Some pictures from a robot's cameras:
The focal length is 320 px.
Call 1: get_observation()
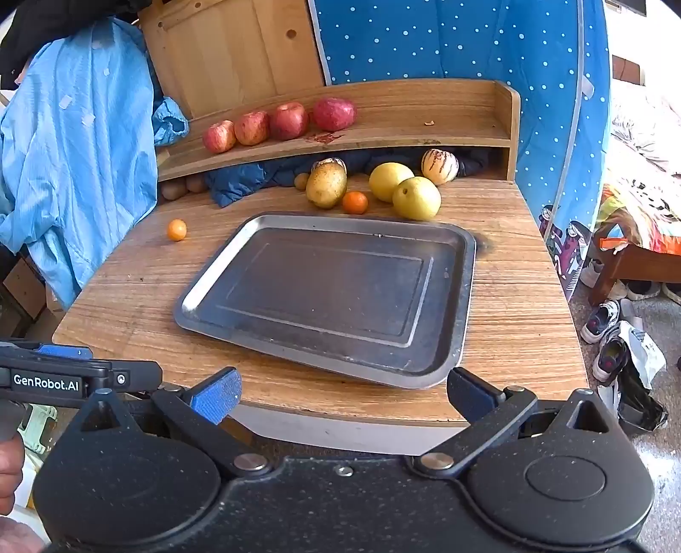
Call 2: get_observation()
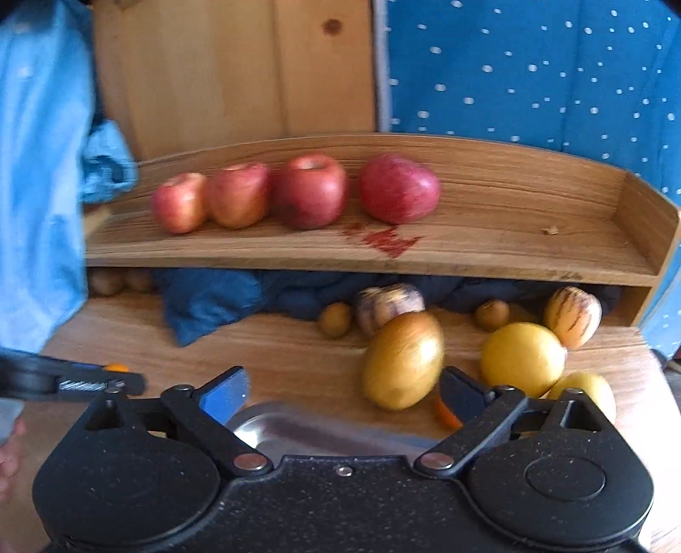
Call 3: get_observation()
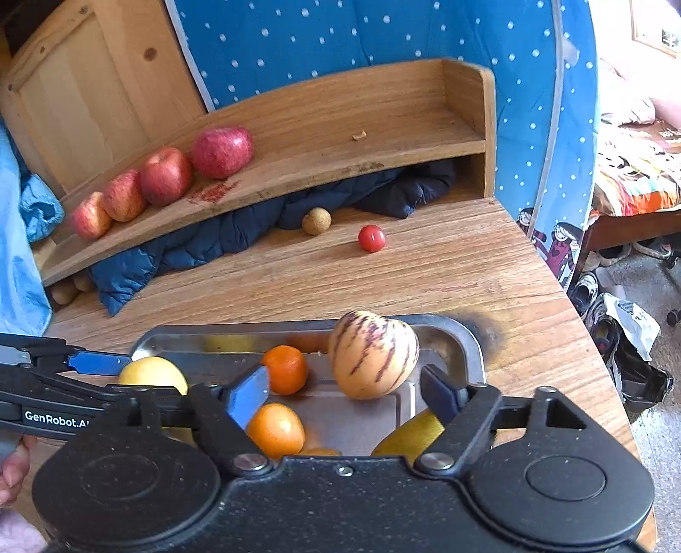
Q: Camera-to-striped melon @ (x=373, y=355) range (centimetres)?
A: 16.9 centimeters
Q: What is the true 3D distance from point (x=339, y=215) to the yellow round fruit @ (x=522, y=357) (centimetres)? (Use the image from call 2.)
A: 18.5 centimeters
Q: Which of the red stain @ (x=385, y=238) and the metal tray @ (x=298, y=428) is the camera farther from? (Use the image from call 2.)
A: The red stain
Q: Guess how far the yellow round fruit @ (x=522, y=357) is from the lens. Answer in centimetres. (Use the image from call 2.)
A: 18.3 centimeters
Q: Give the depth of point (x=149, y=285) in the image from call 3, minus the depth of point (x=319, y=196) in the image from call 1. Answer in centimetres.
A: -5.8 centimeters
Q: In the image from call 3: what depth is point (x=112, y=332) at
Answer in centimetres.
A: 30.2 centimeters
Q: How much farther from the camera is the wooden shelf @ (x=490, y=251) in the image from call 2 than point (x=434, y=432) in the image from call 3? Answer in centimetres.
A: 12.1 centimeters
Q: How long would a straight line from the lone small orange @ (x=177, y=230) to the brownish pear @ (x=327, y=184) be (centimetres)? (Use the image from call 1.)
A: 24.3 centimeters
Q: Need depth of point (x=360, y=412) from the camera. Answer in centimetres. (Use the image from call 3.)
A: 19.1 centimeters
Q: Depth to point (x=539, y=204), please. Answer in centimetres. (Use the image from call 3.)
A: 39.7 centimeters
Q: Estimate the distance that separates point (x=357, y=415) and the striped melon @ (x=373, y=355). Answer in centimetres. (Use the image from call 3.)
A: 4.9 centimeters
